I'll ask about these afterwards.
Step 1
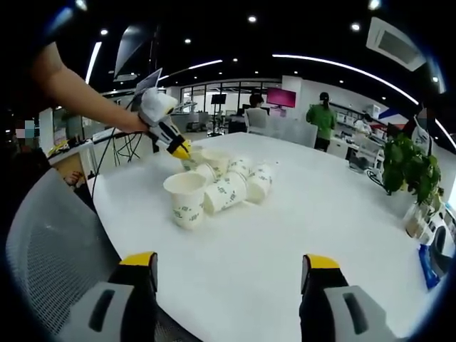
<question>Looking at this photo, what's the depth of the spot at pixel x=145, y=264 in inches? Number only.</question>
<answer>3.1</answer>
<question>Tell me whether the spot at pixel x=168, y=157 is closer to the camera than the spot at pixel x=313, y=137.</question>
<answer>Yes</answer>
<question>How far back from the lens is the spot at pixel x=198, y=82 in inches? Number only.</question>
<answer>192.7</answer>
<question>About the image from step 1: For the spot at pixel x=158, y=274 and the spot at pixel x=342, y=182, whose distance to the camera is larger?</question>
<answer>spot at pixel x=342, y=182</answer>
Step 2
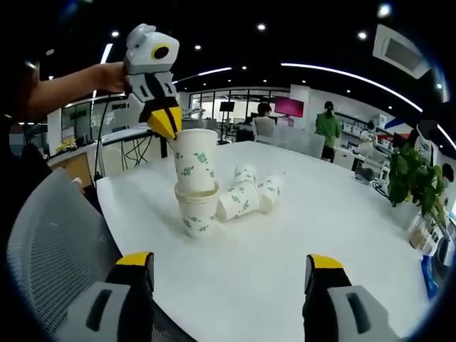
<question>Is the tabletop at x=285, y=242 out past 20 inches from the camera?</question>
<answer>No</answer>
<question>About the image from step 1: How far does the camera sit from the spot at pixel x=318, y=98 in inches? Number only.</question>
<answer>137.8</answer>
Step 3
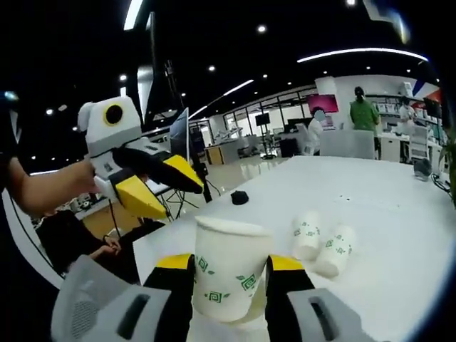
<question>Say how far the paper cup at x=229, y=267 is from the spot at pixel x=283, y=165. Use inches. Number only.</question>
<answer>38.1</answer>
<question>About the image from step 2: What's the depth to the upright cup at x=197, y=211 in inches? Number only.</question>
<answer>8.8</answer>
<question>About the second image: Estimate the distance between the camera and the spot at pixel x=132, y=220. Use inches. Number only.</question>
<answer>10.7</answer>
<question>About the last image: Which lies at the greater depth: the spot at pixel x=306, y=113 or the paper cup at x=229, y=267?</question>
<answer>spot at pixel x=306, y=113</answer>
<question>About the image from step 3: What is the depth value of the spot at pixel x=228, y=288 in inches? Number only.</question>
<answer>3.3</answer>
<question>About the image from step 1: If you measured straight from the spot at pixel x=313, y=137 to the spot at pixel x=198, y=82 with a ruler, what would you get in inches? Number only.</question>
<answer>222.5</answer>
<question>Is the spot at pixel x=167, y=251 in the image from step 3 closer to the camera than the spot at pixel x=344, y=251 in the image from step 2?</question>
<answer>No</answer>
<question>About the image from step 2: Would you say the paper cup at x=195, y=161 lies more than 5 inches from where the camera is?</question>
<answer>Yes</answer>
